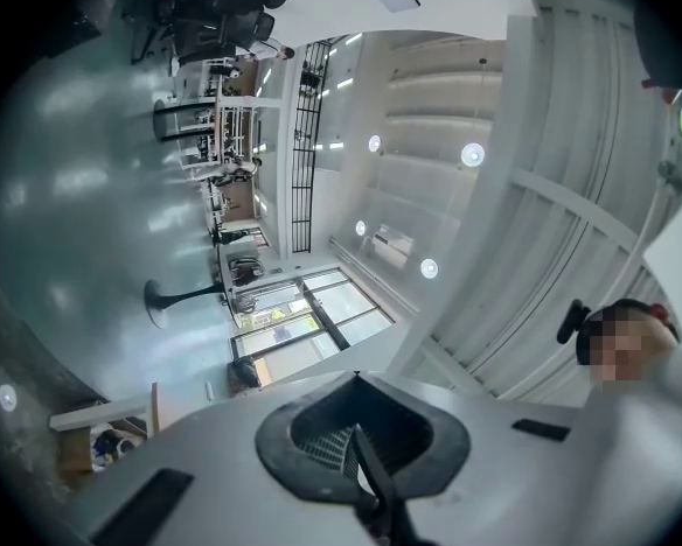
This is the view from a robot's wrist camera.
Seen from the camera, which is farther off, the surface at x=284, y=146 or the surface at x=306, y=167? The more distant is the surface at x=306, y=167.
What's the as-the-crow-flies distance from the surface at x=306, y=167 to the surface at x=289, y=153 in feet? Estimated: 2.6 feet.
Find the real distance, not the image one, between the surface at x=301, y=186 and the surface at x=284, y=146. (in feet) roughly 4.7 feet
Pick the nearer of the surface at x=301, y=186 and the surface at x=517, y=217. The surface at x=517, y=217, it seems.
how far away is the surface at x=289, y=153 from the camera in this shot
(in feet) Estimated at 16.4 feet.
